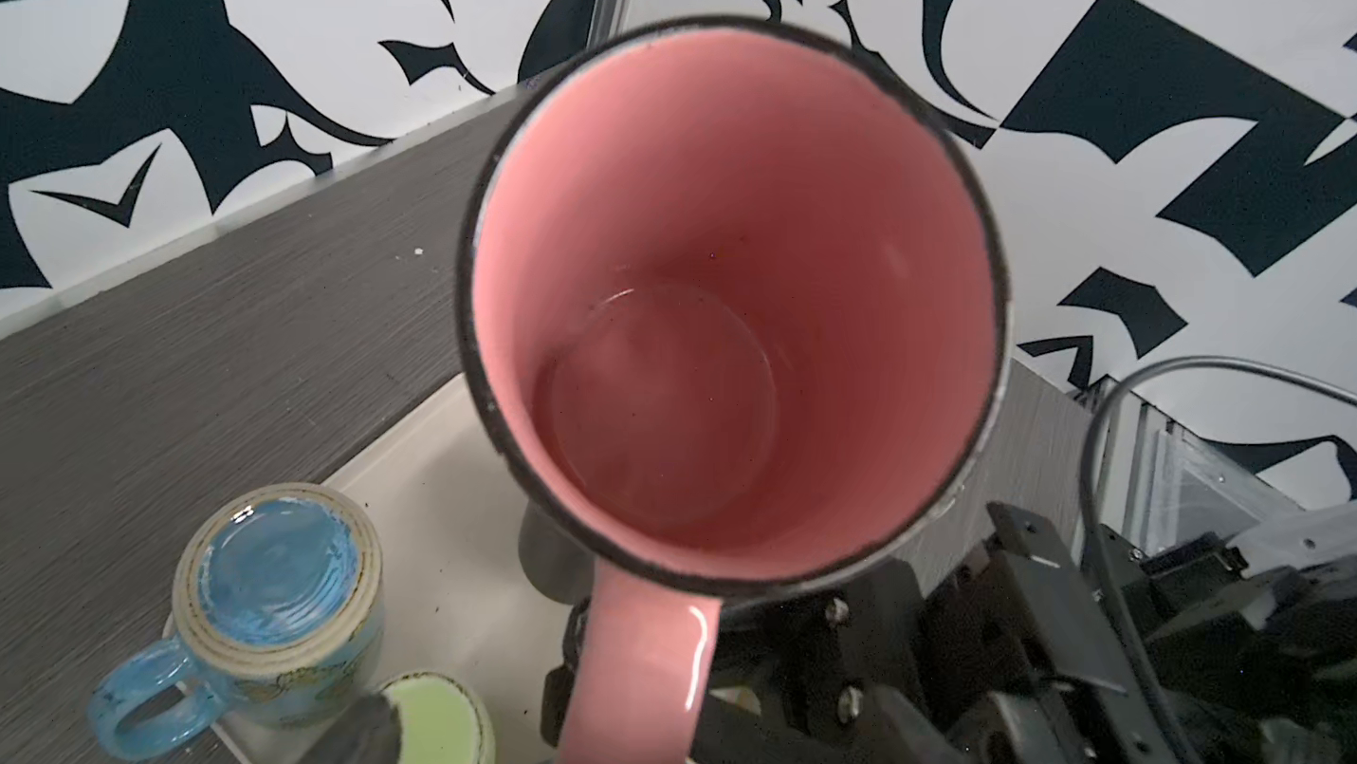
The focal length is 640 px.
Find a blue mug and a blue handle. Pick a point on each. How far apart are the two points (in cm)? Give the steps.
Blue mug: at (272, 644), depth ≈ 26.9 cm
Blue handle: at (158, 664), depth ≈ 26.8 cm
Offset in the image plane ≈ 4.8 cm
Depth offset = 26.9 − 26.8 = 0.1 cm
Straight-line distance = √(offset in the image plane² + depth offset²) = √(4.8² + 0.1²) = 4.8 cm
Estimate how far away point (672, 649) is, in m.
0.092
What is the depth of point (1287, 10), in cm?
49.7
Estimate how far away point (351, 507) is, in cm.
31.4
